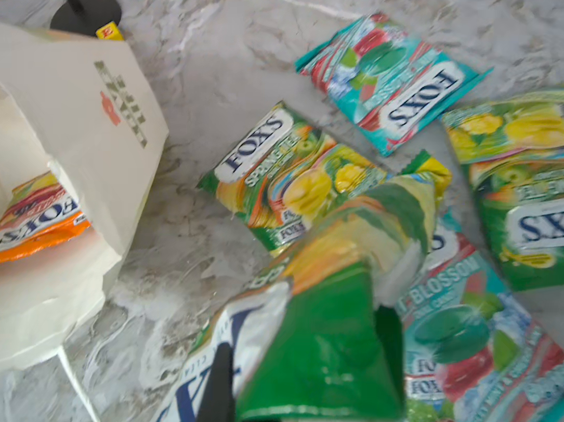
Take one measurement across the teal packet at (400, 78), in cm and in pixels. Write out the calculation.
Actual size ≈ 13.8 cm
Edge pixels: (347, 26), (438, 116)
Size in the image = √((438 − 347)² + (116 − 26)²) = 128 px
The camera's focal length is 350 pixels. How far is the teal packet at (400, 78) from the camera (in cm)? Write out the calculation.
Distance from the camera = focal length × actual size ÷ size in the image = 350 × 13.8 ÷ 128 = 37.7 cm
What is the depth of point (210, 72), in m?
0.457
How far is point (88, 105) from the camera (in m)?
0.222
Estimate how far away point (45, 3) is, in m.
0.610
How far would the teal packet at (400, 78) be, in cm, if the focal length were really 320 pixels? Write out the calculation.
Distance from the camera = focal length × actual size ÷ size in the image = 320 × 13.8 ÷ 128 = 34.5 cm
